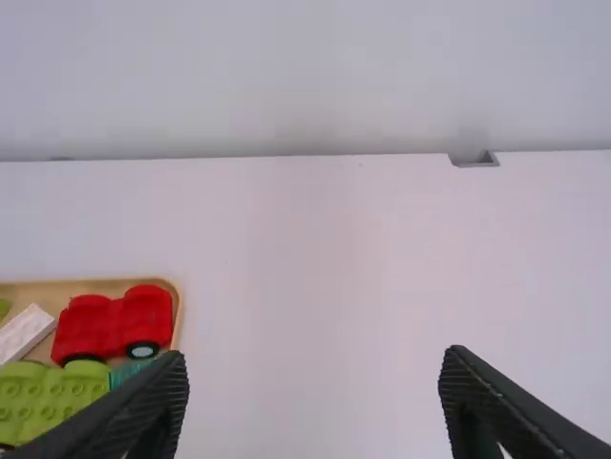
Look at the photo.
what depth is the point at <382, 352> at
about 33.2 centimeters
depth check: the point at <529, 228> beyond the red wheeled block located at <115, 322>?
yep
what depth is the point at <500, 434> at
about 6.6 centimeters
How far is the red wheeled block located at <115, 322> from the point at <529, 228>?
about 44.2 centimeters
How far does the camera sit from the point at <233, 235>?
about 41.6 centimeters
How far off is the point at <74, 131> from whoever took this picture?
about 49.2 centimeters
